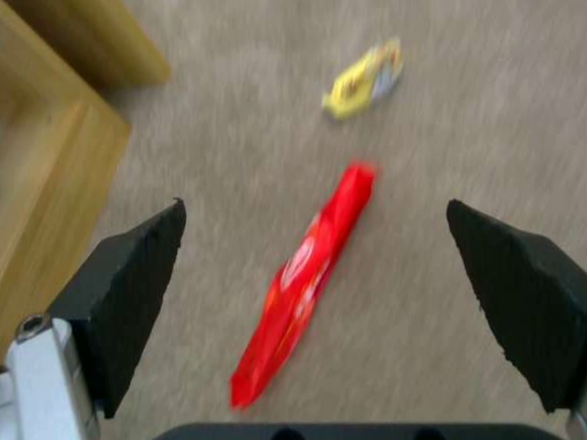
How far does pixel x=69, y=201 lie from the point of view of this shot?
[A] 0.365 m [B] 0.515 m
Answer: B
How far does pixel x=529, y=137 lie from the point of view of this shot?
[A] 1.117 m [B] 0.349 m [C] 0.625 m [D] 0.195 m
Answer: B
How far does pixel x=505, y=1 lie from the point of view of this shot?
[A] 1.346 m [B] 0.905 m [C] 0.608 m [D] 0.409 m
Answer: D
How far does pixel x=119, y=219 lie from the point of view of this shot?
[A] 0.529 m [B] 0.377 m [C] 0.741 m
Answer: A
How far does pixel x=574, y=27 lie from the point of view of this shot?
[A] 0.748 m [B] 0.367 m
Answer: B
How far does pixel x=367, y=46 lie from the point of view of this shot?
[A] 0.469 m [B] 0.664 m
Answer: A
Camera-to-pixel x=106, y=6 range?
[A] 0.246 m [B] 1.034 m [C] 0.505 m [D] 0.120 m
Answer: C
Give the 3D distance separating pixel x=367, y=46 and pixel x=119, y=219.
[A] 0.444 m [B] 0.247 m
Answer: A
